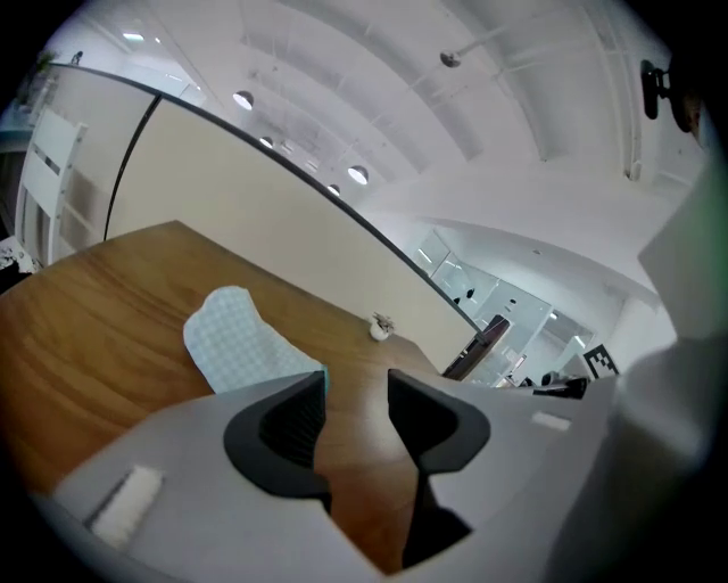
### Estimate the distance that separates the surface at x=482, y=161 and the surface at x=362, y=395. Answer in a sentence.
I'd say 3.92 m.

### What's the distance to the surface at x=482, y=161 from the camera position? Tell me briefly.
2.29 m from the camera.

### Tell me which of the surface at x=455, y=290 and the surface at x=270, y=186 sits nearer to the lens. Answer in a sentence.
The surface at x=270, y=186 is closer to the camera.

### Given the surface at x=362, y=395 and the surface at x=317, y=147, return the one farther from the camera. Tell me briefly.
Probably the surface at x=317, y=147.

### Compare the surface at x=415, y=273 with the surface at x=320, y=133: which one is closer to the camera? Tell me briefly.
The surface at x=415, y=273, by the look of it.

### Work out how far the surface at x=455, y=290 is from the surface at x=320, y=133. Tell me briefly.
Straight line: 5.57 m.

